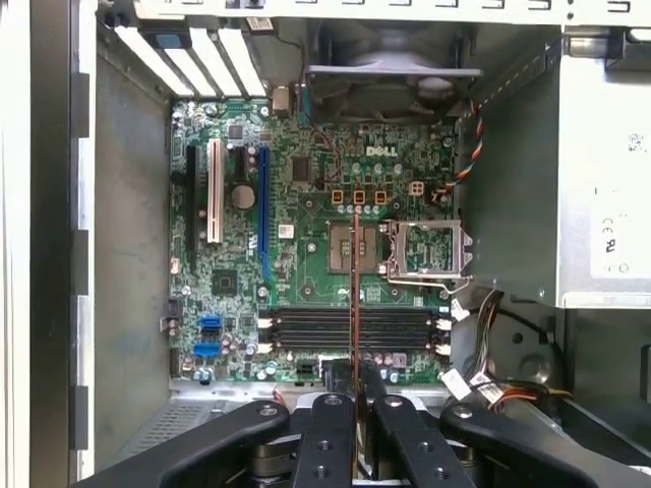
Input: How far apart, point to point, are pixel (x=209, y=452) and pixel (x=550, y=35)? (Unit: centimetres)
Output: The straight-line distance between pixel (x=209, y=452) and pixel (x=550, y=35) is 24.1 cm.
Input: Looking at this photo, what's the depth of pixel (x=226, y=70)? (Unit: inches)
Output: Along the camera's viewing axis, pixel (x=226, y=70) is 11.4 in out.
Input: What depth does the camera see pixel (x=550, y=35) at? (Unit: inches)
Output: The camera sees pixel (x=550, y=35) at a depth of 8.1 in.
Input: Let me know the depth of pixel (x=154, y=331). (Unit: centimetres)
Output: From the viewpoint of this photo, pixel (x=154, y=331) is 32.4 cm away.
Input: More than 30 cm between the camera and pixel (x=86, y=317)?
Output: Nope.
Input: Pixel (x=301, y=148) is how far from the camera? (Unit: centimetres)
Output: In camera coordinates, pixel (x=301, y=148) has a depth of 34.5 cm.
